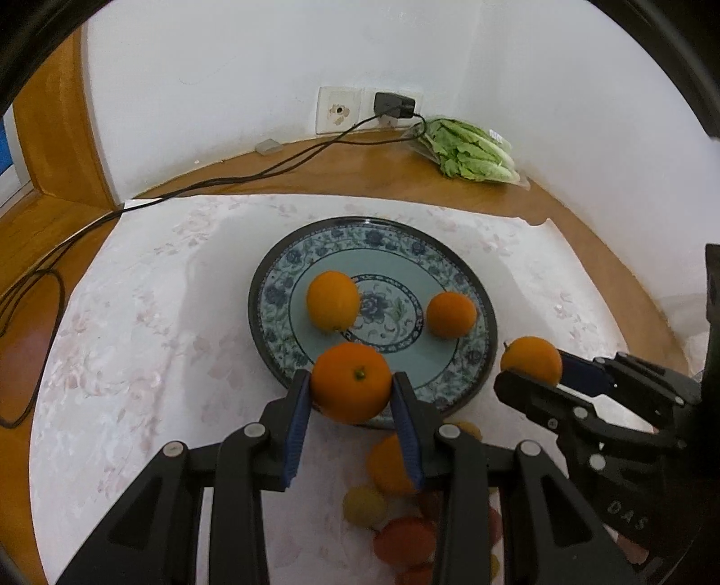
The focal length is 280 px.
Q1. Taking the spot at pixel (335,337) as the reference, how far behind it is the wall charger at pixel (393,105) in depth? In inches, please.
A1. 8.0 in

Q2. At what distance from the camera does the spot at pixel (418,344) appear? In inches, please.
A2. 7.2 in

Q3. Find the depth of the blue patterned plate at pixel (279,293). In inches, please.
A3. 7.3 in

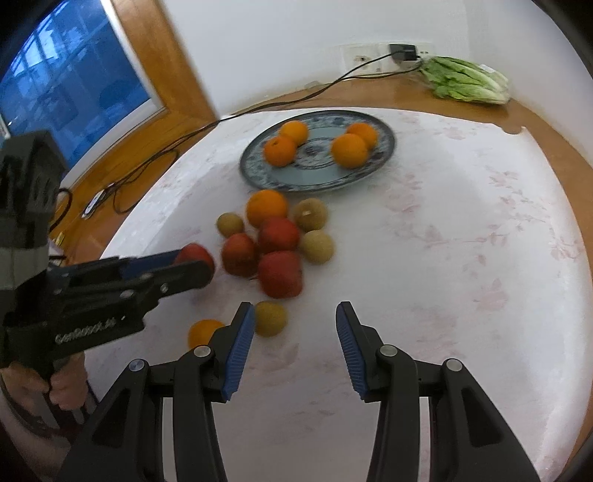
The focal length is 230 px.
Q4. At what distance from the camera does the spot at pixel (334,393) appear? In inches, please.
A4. 4.5 in

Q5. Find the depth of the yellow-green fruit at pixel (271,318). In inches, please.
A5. 5.3 in

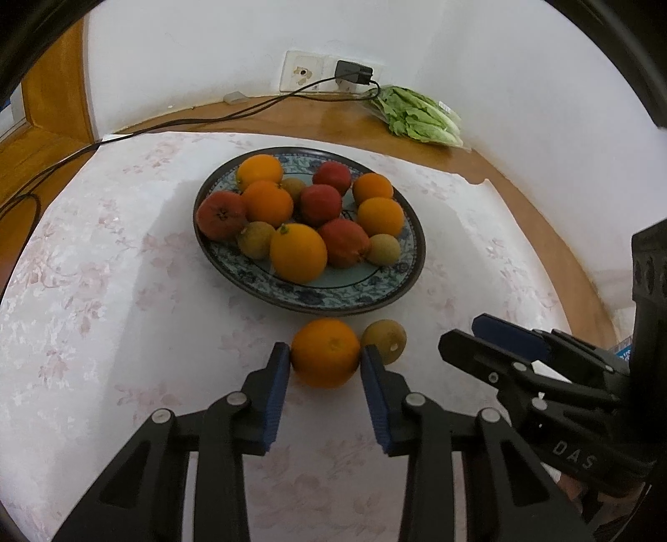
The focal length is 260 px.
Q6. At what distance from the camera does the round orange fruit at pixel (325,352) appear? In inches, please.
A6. 4.4 in

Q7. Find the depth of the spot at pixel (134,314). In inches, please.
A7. 4.8 in

